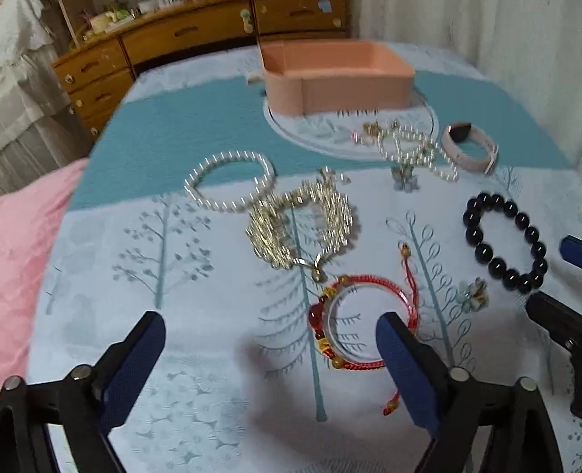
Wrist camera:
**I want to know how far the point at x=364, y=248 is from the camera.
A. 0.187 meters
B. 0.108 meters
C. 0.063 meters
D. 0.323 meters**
A

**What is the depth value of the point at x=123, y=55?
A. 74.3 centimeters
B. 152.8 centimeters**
A

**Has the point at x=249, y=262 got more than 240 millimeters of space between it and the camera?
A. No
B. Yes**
A

